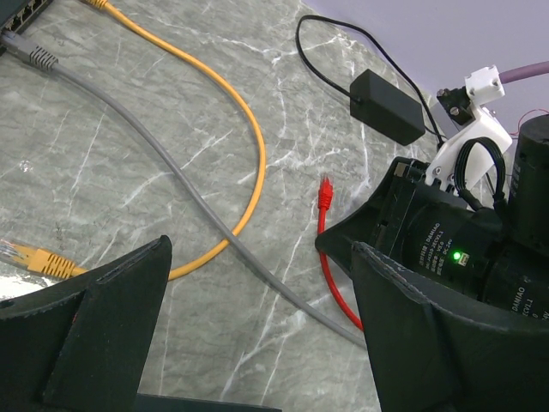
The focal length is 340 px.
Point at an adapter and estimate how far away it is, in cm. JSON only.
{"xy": [380, 105], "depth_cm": 42.2}
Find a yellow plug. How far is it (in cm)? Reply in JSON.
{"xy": [35, 259], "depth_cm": 20.0}
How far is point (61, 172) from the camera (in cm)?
23.3
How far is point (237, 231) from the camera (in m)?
0.280
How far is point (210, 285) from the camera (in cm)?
25.9
